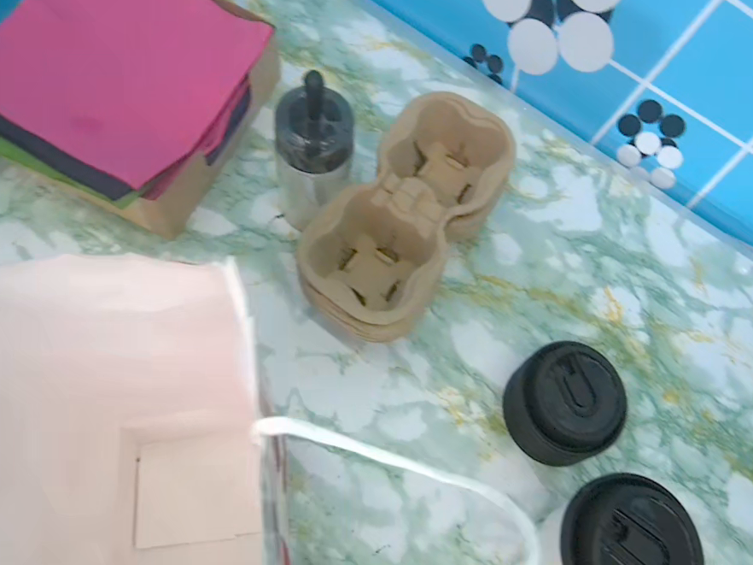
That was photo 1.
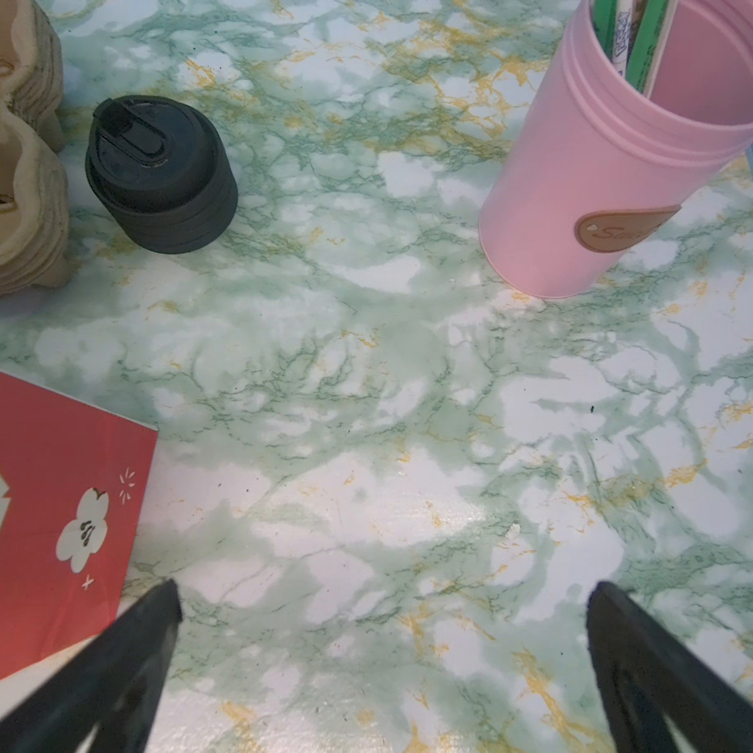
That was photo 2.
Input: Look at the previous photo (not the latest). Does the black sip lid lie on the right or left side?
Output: Right.
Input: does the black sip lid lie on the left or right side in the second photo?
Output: Left.
